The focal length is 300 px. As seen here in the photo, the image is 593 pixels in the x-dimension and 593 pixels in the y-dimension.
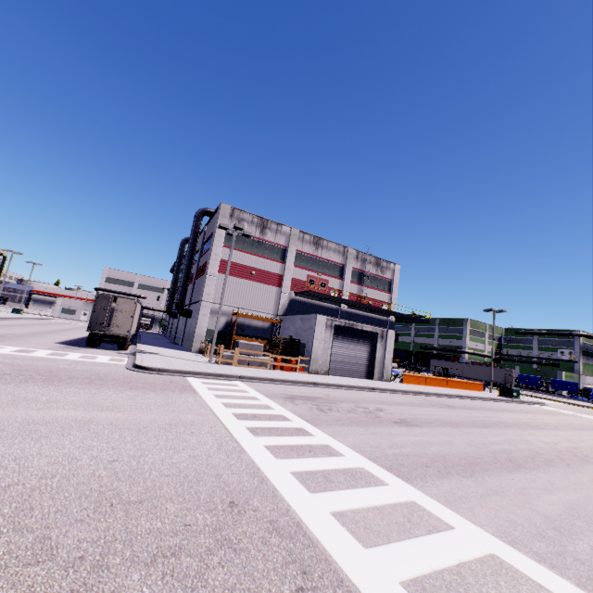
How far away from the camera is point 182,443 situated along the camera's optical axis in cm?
645

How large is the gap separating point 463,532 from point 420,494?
3.73ft

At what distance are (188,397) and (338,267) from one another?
2809 centimetres

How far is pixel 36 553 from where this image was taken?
3.02 meters

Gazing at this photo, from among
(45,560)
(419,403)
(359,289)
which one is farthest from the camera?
(359,289)

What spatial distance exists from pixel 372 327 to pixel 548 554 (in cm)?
2350

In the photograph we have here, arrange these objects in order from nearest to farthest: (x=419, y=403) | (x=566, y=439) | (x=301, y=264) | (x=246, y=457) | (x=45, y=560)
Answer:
(x=45, y=560), (x=246, y=457), (x=566, y=439), (x=419, y=403), (x=301, y=264)

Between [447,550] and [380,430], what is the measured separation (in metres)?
6.28

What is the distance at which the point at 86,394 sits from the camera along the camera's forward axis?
360 inches

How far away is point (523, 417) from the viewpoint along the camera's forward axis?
19328 millimetres

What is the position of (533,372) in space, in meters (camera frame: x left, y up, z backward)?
(-53.45, -17.05, -66.94)

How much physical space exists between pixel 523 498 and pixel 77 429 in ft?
31.4

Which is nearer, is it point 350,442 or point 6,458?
point 6,458

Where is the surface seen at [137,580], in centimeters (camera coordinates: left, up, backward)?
(155, -276, -288)

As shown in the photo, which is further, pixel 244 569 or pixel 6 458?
pixel 6 458

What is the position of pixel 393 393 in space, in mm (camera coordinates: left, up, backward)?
(-7047, -7047, -21578)

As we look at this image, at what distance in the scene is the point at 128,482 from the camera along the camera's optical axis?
4590 mm

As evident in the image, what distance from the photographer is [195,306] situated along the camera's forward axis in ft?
104

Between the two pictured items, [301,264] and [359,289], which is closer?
[301,264]

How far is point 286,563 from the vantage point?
11.2ft

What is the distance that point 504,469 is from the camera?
803 cm

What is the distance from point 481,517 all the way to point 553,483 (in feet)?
13.6

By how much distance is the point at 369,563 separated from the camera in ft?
11.8
